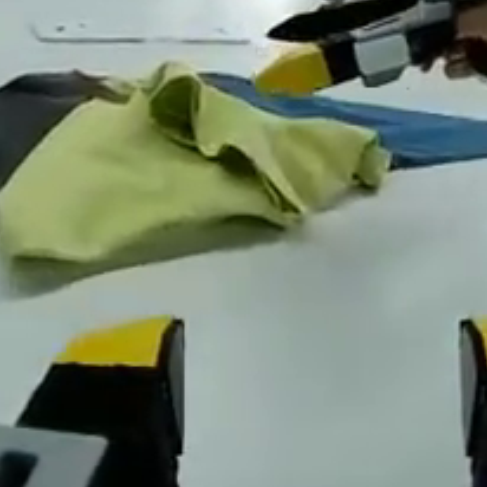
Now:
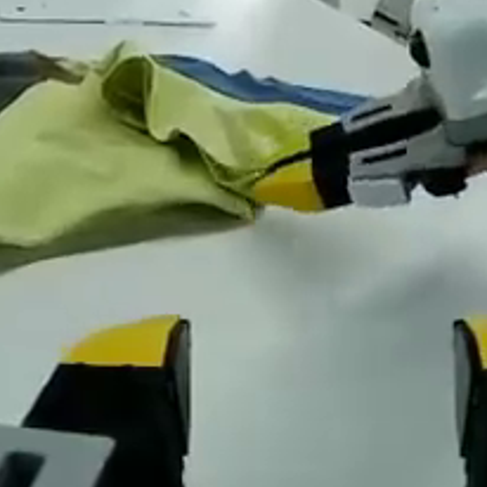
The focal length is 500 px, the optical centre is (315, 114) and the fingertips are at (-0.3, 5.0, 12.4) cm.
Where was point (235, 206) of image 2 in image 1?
[282, 219]
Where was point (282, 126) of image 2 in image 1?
[327, 142]
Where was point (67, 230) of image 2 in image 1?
[122, 245]
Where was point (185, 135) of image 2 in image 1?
[237, 151]
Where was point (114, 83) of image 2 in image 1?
[161, 102]
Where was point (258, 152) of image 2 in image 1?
[304, 167]
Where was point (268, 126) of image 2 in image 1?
[312, 141]
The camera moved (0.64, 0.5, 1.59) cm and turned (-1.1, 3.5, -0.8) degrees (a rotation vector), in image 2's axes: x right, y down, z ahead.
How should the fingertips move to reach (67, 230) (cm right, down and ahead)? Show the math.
Match in image 1: (122, 245)
Lens distortion: too large to triangulate
Depth ≈ 23.0 cm
Right of the camera ≈ -12.8 cm
Down from the camera ≈ 6.0 cm
Offset = (right, down, depth) - fingertips = (-12.8, 6.0, 23.0) - (-0.3, 5.0, 12.4) = (-12.5, 1.0, 10.6) cm
Between the fingers? no
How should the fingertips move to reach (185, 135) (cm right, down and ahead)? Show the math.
Match in image 1: (237, 151)
Lens distortion: too large to triangulate
Depth ≈ 34.2 cm
Right of the camera ≈ -9.1 cm
Down from the camera ≈ 1.5 cm
Offset = (right, down, depth) - fingertips = (-9.1, 1.5, 34.2) - (-0.3, 5.0, 12.4) = (-8.8, -3.5, 21.8) cm
Between the fingers? no
